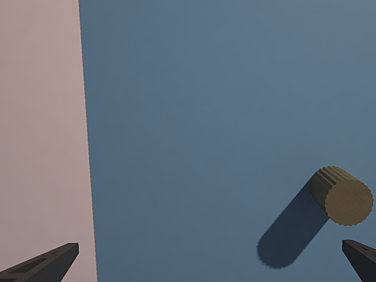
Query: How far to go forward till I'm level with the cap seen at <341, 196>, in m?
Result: ~0.007 m.
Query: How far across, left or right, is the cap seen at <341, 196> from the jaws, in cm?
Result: Right: 5.6 cm.
